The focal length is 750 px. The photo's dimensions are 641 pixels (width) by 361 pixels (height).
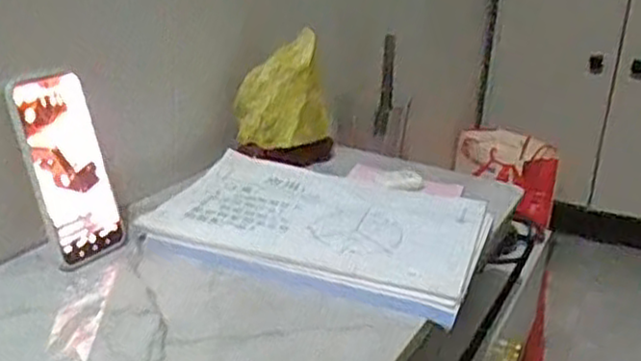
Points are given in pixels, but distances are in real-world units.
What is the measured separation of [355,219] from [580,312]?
120.5cm

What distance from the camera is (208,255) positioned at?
2.157 ft

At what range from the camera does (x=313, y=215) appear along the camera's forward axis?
0.732 metres

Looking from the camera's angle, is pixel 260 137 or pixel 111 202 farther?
pixel 260 137

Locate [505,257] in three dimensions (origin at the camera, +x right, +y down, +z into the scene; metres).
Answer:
(0.281, 0.117, 1.149)

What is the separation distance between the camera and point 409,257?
0.658m

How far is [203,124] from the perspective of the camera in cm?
102.8

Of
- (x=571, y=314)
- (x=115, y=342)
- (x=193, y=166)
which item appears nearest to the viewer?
(x=115, y=342)

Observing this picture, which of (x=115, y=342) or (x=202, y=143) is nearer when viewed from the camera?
(x=115, y=342)

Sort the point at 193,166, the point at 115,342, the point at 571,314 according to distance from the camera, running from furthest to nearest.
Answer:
the point at 571,314, the point at 193,166, the point at 115,342

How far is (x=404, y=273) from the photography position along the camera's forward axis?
636 millimetres

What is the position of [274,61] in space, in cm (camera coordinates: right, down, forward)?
(-5.5, -14.2, 88.8)

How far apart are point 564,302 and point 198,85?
116.1 cm

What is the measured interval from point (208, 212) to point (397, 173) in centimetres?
26.5

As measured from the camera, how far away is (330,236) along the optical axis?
0.699m

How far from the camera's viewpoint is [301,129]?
893mm

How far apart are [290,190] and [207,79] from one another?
0.277m

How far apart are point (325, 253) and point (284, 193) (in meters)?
0.129

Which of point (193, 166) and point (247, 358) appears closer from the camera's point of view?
point (247, 358)

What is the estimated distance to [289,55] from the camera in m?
0.908

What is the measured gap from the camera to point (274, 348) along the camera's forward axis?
0.550m

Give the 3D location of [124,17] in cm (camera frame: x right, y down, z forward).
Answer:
(-25.5, -21.2, 96.1)

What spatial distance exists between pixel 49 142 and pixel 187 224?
0.148 metres
